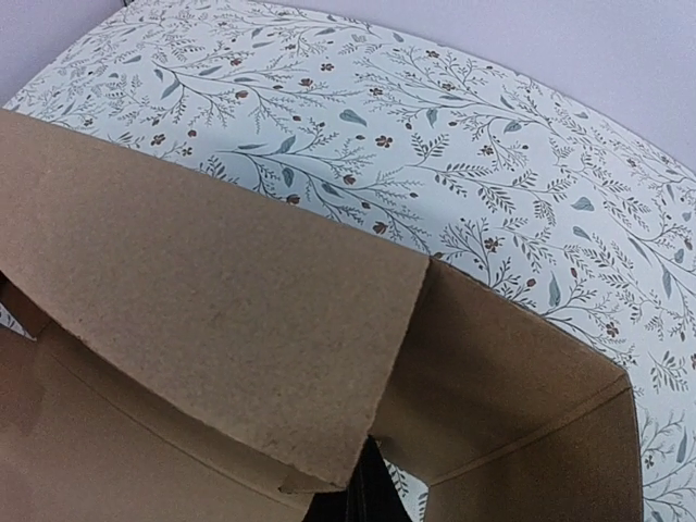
Query: quick q: point [417, 473] farther from cam than point [295, 442]? Answer yes or no.
Result: yes
Query: I need to know which of point [262, 29] and point [651, 216] is farther from the camera. Answer in a sentence.
Result: Point [262, 29] is the more distant one.
Query: what depth is point [418, 284] at
Answer in millimeters. Answer in a sentence.
Result: It's 90 mm away.
Query: how far away is point [543, 429] from the camera in this shot
Answer in millimeters. Answer in a sentence.
Result: It's about 112 mm away.
Query: More than 500 mm between the camera and point [573, 259]? Answer yes or no.
Result: no
